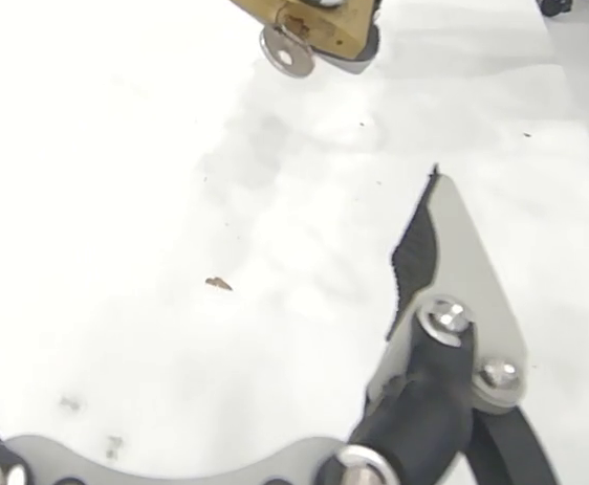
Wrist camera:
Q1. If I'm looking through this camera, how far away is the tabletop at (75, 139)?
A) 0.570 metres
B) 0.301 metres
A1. B) 0.301 metres

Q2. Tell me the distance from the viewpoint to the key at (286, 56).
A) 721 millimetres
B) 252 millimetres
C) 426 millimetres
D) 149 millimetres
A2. D) 149 millimetres

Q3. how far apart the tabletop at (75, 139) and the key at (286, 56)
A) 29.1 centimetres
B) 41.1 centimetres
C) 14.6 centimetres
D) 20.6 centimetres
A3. D) 20.6 centimetres

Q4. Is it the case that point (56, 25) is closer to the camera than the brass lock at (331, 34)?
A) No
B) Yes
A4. A) No

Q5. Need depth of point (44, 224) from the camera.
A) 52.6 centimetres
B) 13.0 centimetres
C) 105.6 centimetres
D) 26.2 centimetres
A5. D) 26.2 centimetres

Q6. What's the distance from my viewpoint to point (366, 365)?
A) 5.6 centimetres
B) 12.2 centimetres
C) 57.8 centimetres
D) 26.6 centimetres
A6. D) 26.6 centimetres

